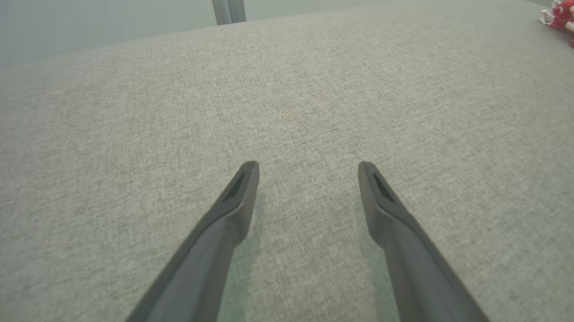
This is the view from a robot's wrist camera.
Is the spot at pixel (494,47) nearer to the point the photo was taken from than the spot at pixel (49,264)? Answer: No.
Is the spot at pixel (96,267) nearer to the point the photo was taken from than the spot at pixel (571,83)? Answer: Yes.
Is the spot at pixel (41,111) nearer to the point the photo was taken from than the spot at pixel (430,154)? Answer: No.
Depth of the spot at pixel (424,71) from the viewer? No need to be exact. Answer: 185 millimeters.
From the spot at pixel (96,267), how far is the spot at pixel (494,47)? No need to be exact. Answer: 337 millimeters.
